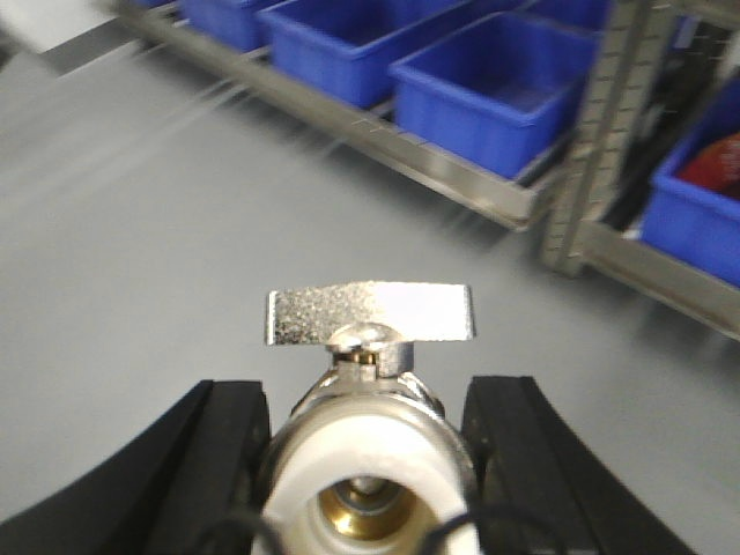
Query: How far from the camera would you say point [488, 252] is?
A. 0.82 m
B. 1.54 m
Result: B.
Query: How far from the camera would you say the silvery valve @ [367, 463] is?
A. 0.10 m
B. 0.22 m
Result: A.
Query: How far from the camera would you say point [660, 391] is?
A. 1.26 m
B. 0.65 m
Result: A.
